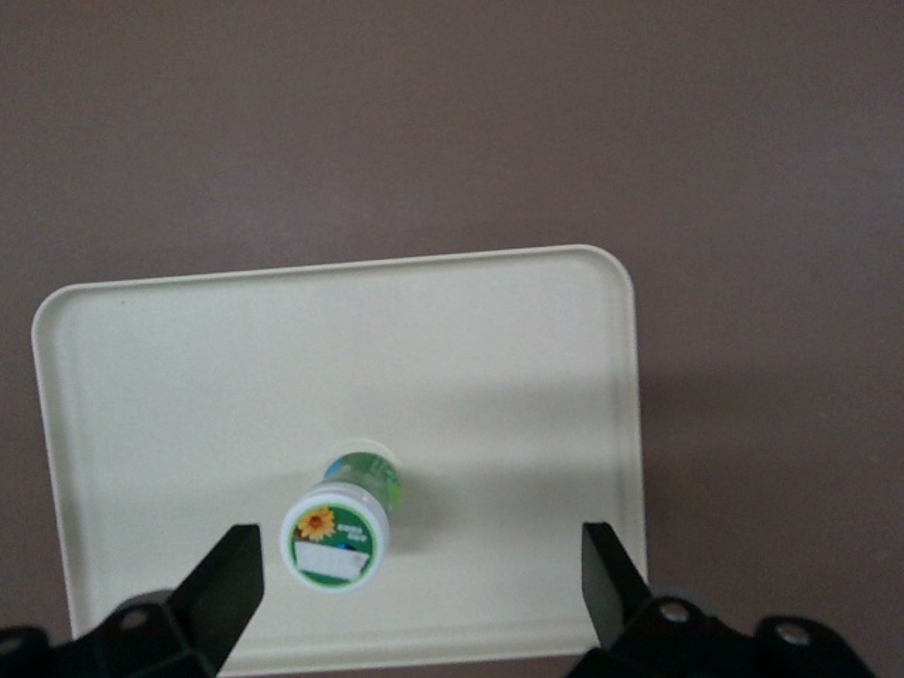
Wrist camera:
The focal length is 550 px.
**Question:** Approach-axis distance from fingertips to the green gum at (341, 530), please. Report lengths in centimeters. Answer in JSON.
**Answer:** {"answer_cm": 11.4}

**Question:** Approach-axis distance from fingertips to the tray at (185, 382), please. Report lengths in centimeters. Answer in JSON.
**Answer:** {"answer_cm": 19.9}

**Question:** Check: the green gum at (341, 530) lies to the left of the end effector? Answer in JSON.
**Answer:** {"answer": true}

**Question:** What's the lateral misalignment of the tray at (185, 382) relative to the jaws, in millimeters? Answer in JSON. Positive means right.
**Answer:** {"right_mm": -169}

